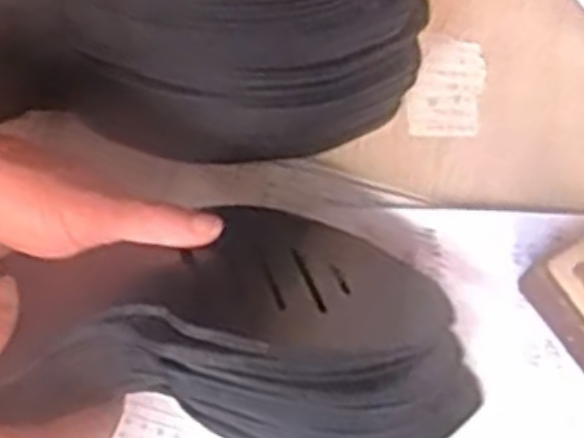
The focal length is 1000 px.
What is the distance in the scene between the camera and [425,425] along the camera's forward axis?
47.8 cm

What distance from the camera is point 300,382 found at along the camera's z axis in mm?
411

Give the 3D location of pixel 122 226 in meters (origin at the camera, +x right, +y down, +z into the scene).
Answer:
(-0.072, 0.003, 0.423)

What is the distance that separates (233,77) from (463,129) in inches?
7.11

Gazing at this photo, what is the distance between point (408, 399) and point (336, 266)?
0.07 meters

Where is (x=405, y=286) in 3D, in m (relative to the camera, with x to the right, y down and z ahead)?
(0.053, 0.031, 0.490)

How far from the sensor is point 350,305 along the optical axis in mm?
452

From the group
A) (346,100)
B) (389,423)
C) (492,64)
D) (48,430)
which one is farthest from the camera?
(492,64)

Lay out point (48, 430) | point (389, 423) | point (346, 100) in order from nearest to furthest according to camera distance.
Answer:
point (48, 430), point (389, 423), point (346, 100)

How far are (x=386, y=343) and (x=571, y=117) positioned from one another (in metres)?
0.22

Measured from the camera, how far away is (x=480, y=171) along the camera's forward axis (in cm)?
57.9

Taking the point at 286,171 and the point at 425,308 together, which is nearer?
the point at 425,308

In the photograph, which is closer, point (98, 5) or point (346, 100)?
point (98, 5)

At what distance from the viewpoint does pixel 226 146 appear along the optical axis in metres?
0.55

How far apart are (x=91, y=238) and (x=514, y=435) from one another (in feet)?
0.79

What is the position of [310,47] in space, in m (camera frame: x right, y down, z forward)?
(0.008, -0.075, 0.435)

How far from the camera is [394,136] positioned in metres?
0.58

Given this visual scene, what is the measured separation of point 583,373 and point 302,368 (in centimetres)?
19.1

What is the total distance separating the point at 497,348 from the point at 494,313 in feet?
0.06

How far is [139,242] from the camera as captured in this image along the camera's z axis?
43.2 centimetres

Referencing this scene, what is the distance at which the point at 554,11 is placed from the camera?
618 mm

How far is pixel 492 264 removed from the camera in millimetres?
556

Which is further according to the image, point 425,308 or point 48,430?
point 425,308
